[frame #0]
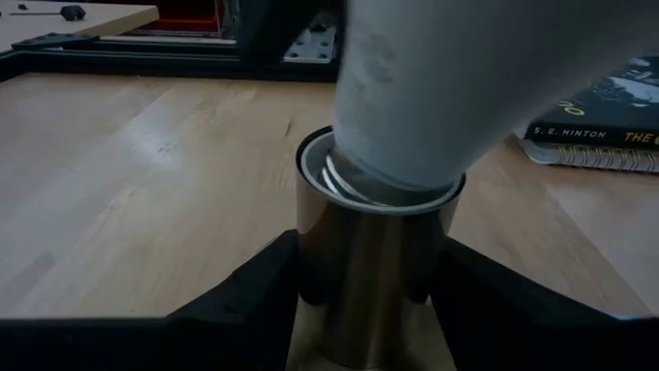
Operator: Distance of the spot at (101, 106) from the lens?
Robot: approx. 29.9 cm
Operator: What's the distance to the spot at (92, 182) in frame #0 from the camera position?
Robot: approx. 20.2 cm
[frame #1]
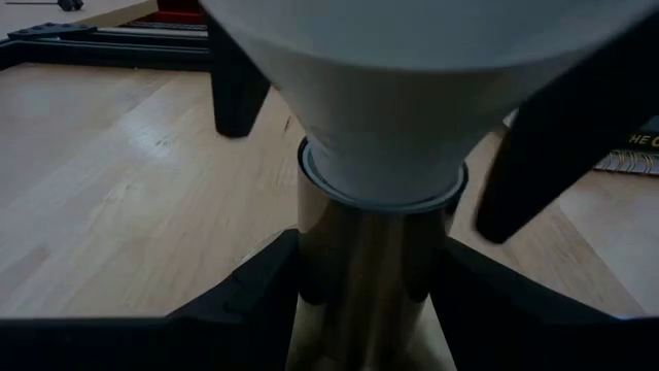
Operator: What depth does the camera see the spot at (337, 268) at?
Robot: approx. 8.2 cm
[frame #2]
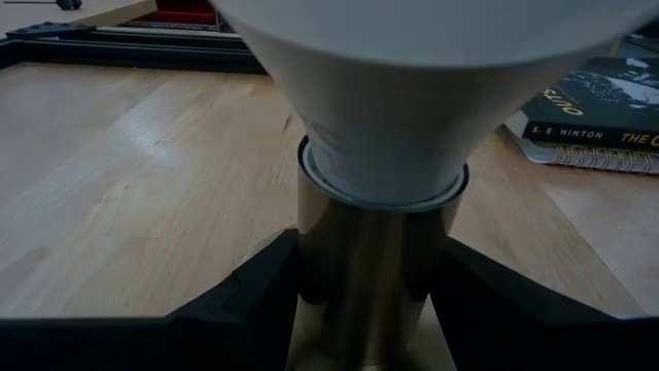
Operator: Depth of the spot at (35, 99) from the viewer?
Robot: approx. 28.7 cm
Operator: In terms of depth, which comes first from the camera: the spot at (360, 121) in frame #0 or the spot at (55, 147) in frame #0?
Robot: the spot at (360, 121) in frame #0
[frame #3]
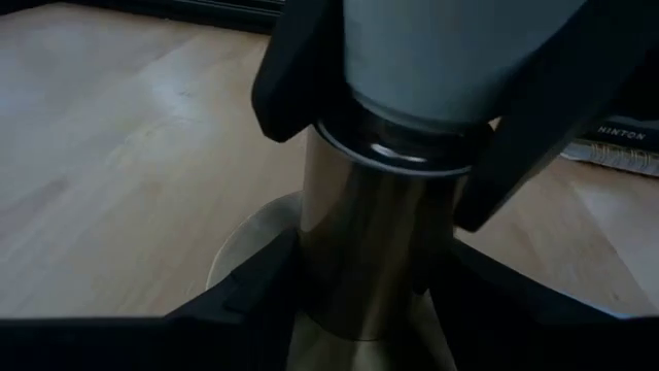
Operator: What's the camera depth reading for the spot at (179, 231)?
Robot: approx. 14.0 cm
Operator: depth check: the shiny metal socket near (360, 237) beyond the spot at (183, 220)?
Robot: no
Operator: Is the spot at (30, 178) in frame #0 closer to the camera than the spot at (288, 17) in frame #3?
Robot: no
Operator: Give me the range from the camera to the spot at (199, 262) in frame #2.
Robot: approx. 14.9 cm
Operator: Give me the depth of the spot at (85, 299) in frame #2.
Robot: approx. 13.1 cm
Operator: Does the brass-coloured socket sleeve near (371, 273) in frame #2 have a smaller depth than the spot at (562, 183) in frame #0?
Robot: yes
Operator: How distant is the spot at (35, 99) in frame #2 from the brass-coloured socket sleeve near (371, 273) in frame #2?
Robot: approx. 35.3 cm
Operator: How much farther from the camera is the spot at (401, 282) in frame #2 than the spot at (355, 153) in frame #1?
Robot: 2.1 cm
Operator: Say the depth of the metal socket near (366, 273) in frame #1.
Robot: approx. 7.9 cm
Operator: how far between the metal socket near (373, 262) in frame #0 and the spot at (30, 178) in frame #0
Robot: approx. 23.4 cm
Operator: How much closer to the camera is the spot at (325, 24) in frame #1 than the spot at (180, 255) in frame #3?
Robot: 8.7 cm
